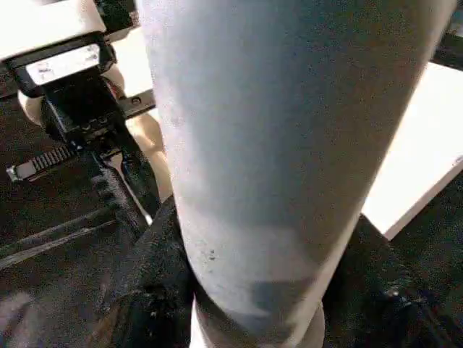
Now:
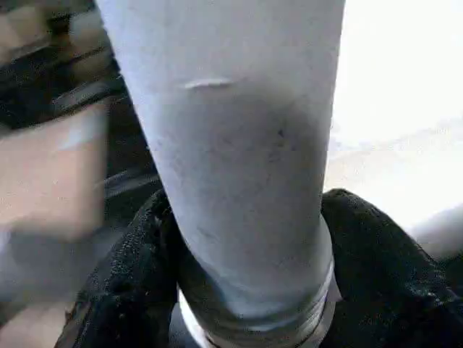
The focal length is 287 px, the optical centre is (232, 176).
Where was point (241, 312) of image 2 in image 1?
out of view
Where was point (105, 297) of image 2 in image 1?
on the gripper
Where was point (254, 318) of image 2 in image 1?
out of view
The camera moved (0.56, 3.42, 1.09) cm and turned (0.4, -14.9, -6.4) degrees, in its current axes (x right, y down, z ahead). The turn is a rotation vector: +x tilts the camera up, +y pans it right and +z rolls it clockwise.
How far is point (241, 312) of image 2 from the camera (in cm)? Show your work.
Same point in image 1: out of view, so can't triangulate
Estimated depth ≈ 8.7 cm
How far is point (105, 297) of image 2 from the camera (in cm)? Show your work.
Same point in image 1: it moves with the camera, so can't triangulate
Estimated depth ≈ 6.1 cm
